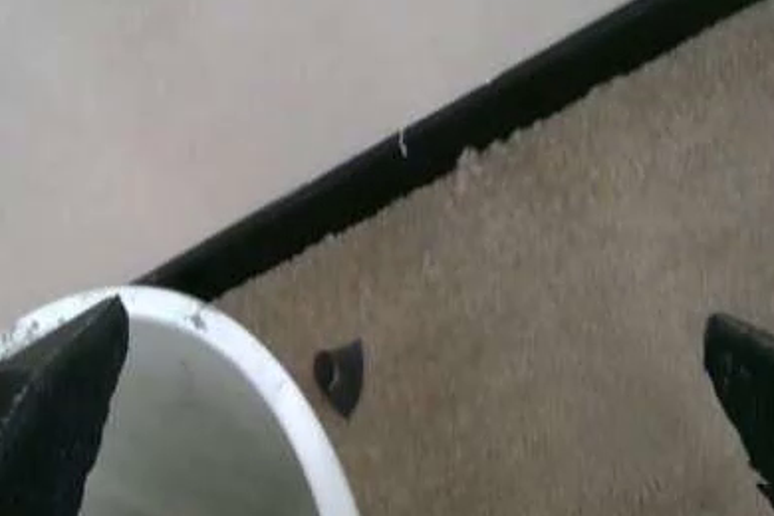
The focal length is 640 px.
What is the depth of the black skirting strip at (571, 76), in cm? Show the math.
Physical span ≈ 4.4 cm
Edges: (554, 45), (582, 95)
Span in pixels = √((582 − 554)² + (95 − 45)²) = 57 px
Distance from the camera = focal length × physical span / span in pixels = 640 × 4.4 / 57 = 49.4 cm
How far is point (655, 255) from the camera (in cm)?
46.5
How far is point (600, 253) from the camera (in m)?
0.480
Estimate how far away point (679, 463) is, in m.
0.410
